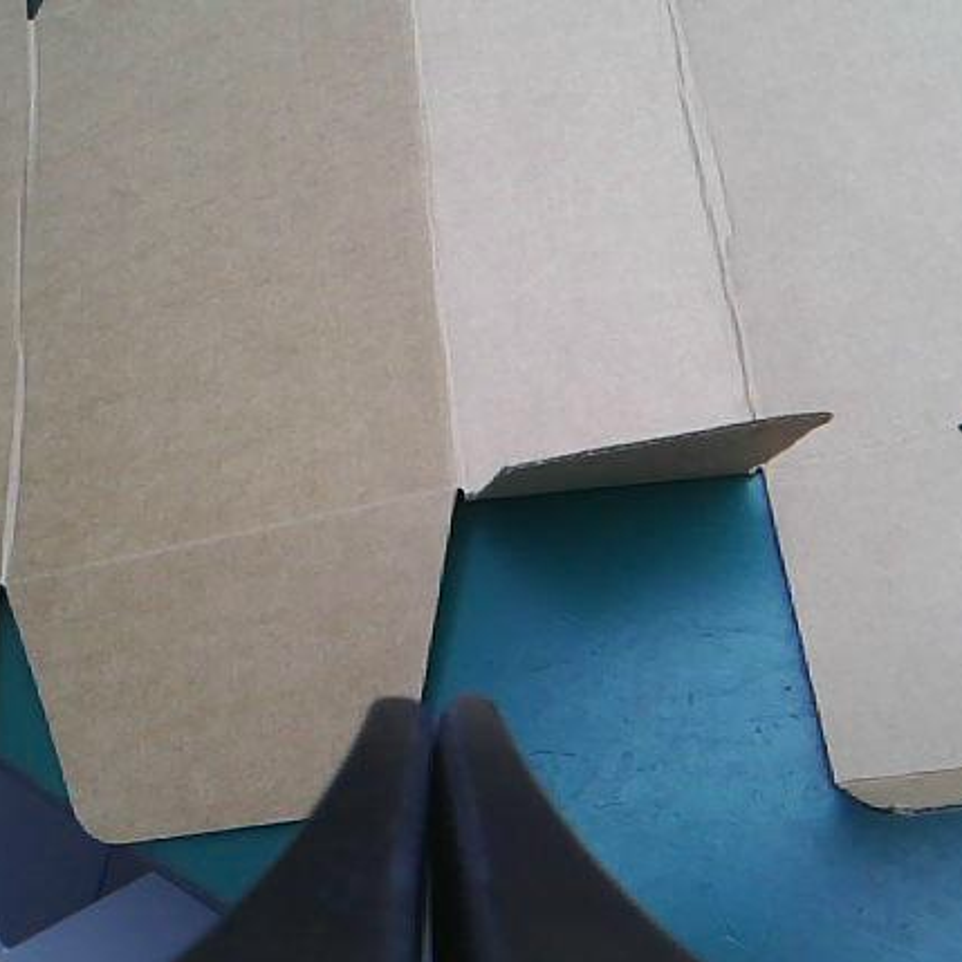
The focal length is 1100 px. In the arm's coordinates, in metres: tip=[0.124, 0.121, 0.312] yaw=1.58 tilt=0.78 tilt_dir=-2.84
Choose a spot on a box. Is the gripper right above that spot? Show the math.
Box: at (245, 337)
Where the gripper would land: (626, 872)
Gap right in the image ≈ -0.133 m
Gap up in the image ≈ 0.191 m
Image right, in the arm's axes = (cos(yaw), sin(yaw)) = (cos(1.58), sin(1.58)) = (-0.009, 1.000)
Image up, in the arm's axes = (-sin(yaw), cos(yaw)) = (-1.000, -0.009)
Move = gap right * image right + gap up * image up = -0.133 * (-0.009, 1.000) + 0.191 * (-1.000, -0.009) = (-0.190, -0.135) m
Target = tip + move = (0.124, 0.121) + (-0.190, -0.135) = (-0.066, -0.014) m
Length of the move = sqrt((-0.190)^2 + (-0.135)^2) = 0.233 m
Lined up (within 0.02 m)? 0.233 >= 0.02, so no
